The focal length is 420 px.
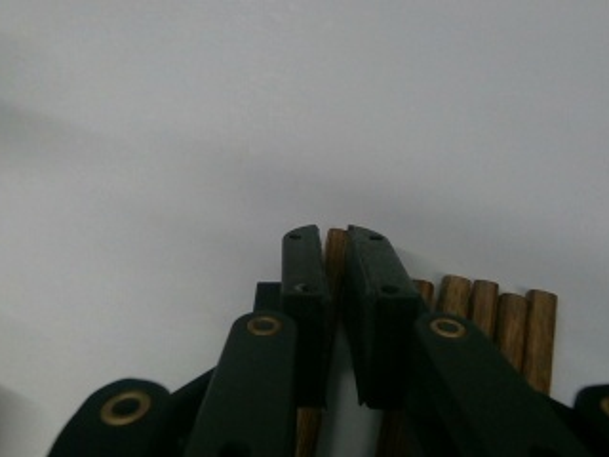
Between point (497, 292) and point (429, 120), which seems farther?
point (429, 120)

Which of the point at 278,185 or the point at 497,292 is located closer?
the point at 497,292

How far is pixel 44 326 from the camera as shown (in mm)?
111

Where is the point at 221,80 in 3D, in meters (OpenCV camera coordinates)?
(-0.029, -0.052, 0.146)

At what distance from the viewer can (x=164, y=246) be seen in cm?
12.0

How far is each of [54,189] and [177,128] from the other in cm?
4.4

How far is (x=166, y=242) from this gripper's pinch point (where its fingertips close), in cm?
4.7

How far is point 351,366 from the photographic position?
92mm

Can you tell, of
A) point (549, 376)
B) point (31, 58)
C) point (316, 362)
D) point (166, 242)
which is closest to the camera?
point (316, 362)

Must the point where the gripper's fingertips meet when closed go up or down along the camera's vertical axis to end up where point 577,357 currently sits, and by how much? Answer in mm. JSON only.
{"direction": "down", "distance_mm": 26}

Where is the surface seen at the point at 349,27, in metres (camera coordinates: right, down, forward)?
(0.017, -0.075, 0.155)

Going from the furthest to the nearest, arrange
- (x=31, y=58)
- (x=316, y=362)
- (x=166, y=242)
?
1. (x=31, y=58)
2. (x=166, y=242)
3. (x=316, y=362)

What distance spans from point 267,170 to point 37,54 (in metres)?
0.105

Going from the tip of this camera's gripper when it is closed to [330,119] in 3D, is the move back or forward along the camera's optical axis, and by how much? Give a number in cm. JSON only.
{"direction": "forward", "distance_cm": 2.5}

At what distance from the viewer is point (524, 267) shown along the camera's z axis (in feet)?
0.379

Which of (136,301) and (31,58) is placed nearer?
(136,301)

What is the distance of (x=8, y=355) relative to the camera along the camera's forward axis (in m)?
0.108

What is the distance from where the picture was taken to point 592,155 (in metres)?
0.130

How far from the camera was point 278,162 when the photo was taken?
0.131m

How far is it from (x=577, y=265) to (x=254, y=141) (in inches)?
3.98

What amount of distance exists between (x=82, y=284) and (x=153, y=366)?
0.033 metres

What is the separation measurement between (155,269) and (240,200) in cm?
3.2

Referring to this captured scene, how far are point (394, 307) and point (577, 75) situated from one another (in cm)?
12.4

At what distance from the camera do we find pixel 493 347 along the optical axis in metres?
0.064

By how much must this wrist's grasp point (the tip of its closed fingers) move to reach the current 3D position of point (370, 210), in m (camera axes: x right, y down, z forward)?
(0.014, -0.012, 0.011)

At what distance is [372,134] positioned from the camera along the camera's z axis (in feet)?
0.442

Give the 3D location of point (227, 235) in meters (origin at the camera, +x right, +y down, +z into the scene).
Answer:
(-0.023, 0.002, 0.122)
